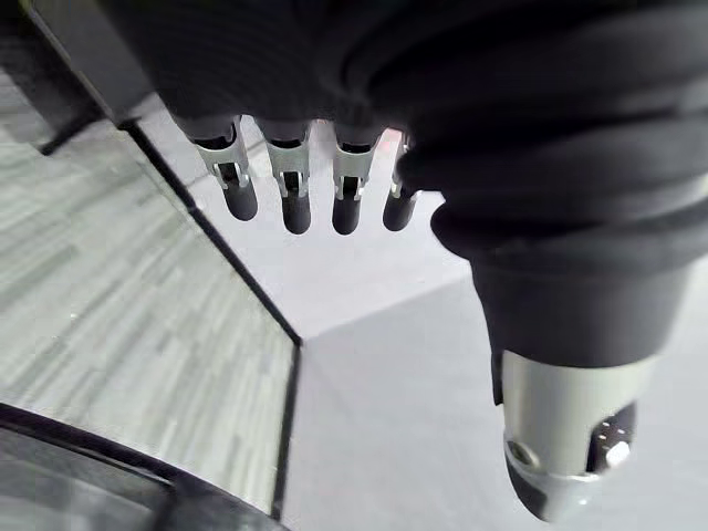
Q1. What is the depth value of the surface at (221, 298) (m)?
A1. 1.089 m

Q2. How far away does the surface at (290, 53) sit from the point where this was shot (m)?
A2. 0.064 m

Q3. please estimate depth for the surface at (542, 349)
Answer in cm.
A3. 8.7 cm

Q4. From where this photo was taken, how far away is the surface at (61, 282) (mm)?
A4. 718 mm

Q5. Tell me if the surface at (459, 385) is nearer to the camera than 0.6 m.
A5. No

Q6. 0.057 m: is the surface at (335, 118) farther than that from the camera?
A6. Yes

